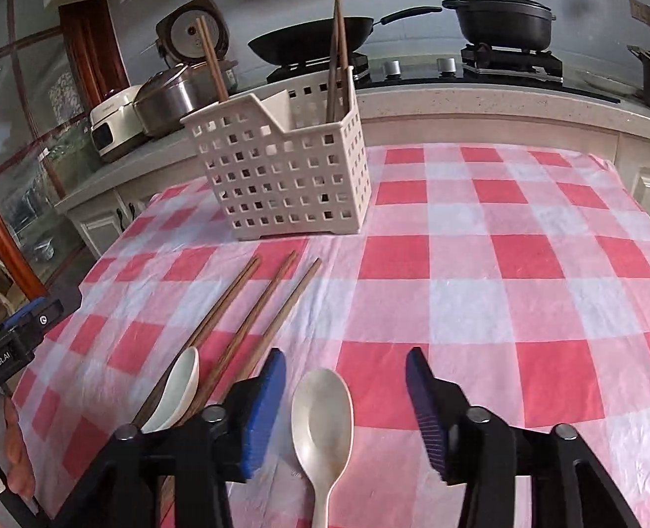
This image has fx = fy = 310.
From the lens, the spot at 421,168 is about 0.372m away.
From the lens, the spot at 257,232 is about 0.313m away.
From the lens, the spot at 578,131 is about 0.326m away.
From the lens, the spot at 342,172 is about 0.244m away.
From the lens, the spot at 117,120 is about 0.761m away.
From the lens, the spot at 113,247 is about 0.449m away.
